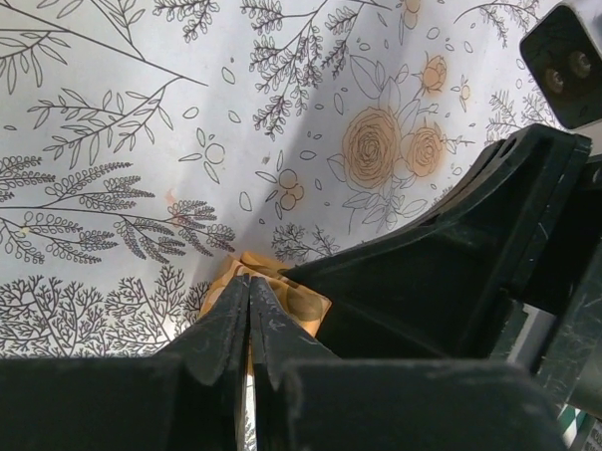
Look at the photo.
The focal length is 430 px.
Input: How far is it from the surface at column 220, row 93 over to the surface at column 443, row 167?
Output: 5.7 in.
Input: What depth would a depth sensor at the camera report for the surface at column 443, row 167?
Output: 9.9 in.
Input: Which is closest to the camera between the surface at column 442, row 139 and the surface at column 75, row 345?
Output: The surface at column 75, row 345.
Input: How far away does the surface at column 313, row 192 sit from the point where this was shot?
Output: 7.7 in.
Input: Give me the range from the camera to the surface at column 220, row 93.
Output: 6.3 in.
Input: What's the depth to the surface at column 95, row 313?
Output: 5.7 in.
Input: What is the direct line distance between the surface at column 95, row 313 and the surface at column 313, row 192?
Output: 4.1 in.
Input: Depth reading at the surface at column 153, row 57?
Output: 5.6 in.
